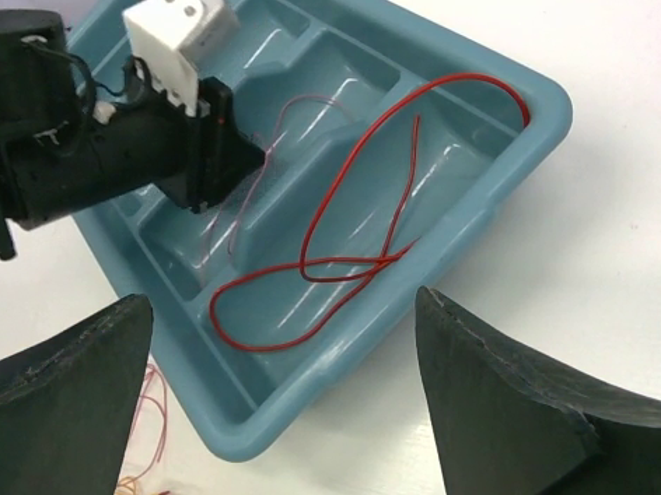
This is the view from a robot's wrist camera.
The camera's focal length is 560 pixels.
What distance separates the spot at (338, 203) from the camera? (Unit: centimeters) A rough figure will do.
43 cm from the camera.
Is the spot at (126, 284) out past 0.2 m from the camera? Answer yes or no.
yes
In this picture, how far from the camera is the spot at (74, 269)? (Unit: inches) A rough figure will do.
It's 23 in away.
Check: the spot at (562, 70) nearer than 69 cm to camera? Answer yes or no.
yes
